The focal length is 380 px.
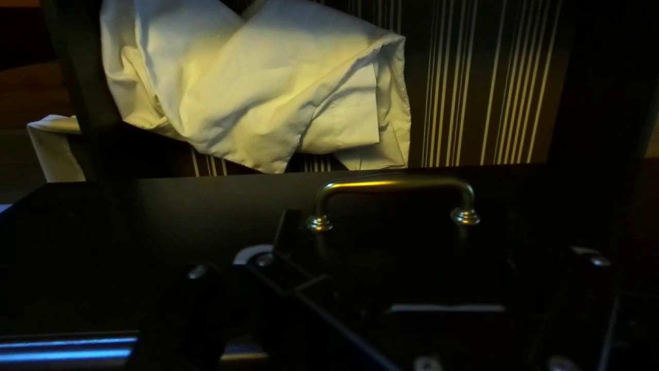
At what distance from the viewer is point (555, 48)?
48.9cm

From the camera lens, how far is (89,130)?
360 millimetres

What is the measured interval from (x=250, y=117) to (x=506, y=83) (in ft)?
1.127

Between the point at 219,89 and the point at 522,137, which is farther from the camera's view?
the point at 522,137

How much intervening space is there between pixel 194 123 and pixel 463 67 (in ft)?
1.132

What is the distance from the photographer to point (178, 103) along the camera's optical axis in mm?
405

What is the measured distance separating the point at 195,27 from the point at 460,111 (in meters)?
0.351

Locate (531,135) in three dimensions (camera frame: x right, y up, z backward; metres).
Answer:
(0.285, 0.074, -0.542)

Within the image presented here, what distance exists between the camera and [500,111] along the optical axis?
526mm

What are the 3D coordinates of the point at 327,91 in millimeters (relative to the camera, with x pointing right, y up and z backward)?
(-6, 105, -418)

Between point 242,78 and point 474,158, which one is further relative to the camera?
point 474,158

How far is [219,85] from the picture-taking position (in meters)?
0.405

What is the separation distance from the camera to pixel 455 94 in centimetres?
51.3

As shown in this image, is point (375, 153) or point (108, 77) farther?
point (375, 153)

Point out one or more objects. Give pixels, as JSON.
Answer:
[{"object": "handle", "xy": [392, 184]}]

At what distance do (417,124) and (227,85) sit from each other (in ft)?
0.860

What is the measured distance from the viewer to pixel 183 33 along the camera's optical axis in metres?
0.401

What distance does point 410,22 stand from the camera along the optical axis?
0.470m
